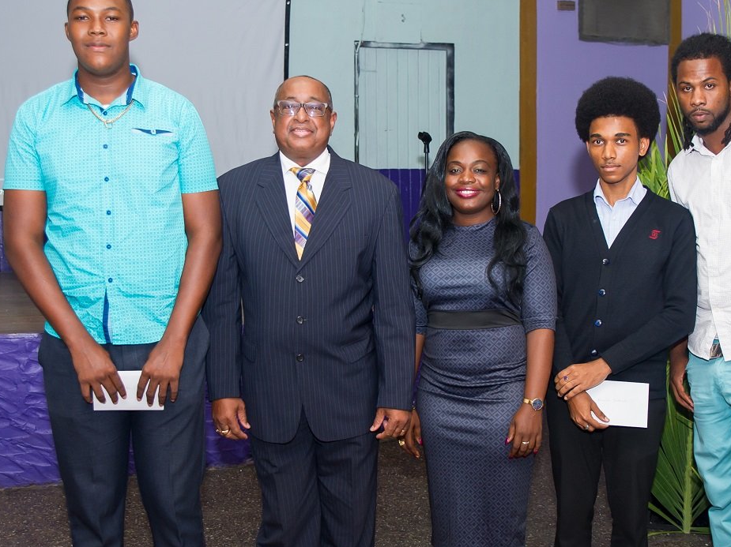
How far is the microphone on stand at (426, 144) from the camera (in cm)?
709.8
